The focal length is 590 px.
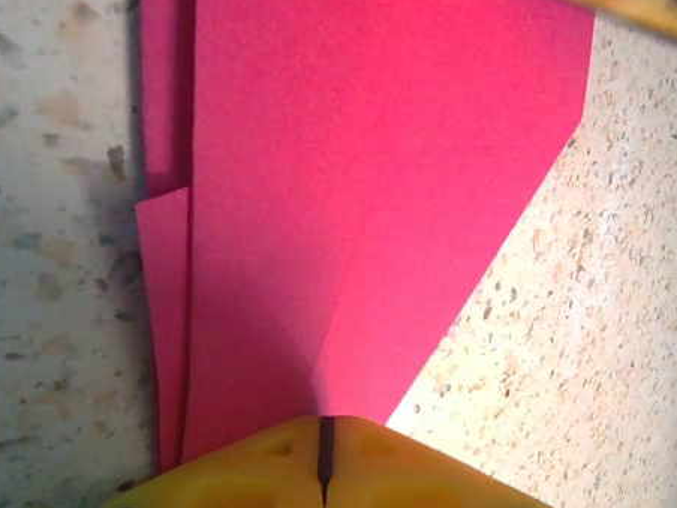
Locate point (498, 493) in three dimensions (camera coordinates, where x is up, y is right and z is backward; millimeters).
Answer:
(-27, 18, -68)

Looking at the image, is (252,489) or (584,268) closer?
(252,489)

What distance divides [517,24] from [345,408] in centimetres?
7.4

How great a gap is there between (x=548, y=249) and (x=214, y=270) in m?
0.091

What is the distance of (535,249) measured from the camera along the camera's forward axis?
0.432 feet

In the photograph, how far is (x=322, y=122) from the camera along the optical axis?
3.07 inches

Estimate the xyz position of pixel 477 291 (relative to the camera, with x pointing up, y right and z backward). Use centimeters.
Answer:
(-0.7, 2.8, -11.9)

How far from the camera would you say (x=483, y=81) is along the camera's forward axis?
10.1 centimetres

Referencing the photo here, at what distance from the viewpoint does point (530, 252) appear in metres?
0.130

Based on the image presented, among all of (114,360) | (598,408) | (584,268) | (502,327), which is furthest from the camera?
(598,408)

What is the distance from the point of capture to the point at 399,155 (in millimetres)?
91

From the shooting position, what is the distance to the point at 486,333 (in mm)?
126

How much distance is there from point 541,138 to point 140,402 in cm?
9.2

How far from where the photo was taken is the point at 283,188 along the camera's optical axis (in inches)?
3.00

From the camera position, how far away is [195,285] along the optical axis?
7.1cm

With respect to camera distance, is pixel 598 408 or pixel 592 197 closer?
pixel 592 197

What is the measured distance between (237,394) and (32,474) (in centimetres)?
2.6

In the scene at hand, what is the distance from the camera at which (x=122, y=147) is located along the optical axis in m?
0.061

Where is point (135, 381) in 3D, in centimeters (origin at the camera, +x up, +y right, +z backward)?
(-1.5, -2.4, -7.0)

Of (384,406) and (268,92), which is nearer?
(268,92)

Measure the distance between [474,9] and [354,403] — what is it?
68 mm

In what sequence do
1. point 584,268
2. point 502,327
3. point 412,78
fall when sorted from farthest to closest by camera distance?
point 584,268, point 502,327, point 412,78

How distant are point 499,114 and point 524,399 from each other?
7.5 centimetres
